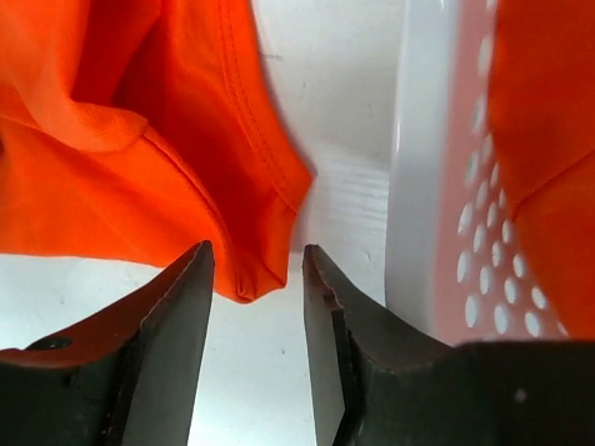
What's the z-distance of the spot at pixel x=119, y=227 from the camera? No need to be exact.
~22cm
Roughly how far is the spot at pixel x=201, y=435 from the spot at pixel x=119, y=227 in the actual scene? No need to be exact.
~15cm
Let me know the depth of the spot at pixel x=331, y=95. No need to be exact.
~18cm
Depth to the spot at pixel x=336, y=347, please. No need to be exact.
~8cm
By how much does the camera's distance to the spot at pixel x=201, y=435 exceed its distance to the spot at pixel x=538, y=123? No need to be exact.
~15cm
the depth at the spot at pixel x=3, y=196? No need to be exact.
~26cm
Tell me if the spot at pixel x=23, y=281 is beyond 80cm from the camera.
no
